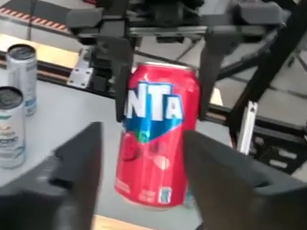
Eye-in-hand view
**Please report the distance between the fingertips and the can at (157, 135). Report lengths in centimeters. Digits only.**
10.8

